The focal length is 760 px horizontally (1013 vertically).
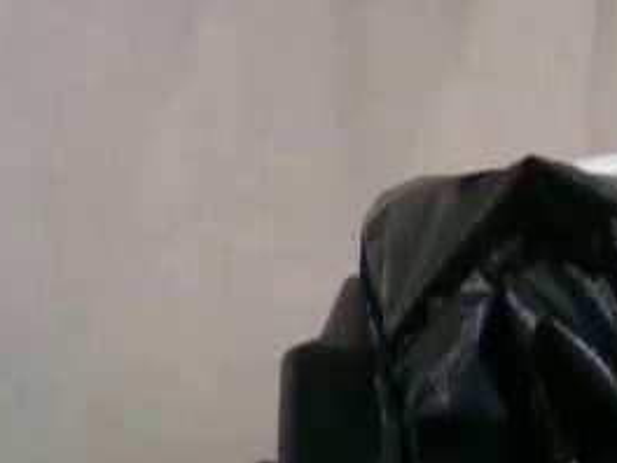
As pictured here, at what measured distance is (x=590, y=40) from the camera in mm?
437

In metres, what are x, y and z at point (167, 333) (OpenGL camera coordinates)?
(-0.082, -0.045, -0.439)

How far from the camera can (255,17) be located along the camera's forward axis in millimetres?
379

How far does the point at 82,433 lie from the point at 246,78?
193 mm

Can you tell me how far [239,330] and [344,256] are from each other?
0.07m

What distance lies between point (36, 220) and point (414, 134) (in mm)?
207

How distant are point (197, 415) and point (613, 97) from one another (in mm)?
290

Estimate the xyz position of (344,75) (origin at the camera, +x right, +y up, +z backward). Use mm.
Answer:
(19, 60, -405)

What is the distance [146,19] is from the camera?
36.5cm

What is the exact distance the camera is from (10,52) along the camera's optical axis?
0.35 m

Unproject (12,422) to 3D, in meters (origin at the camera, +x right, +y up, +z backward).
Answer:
(-0.172, -0.083, -0.434)

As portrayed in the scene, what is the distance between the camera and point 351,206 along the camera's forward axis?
0.44 m

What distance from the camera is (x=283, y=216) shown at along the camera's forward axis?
428 mm

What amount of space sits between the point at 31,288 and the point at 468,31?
0.26 metres

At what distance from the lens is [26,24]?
0.35 m

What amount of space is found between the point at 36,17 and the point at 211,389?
0.20 m

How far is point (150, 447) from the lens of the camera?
469 millimetres

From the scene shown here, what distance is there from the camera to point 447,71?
1.376ft
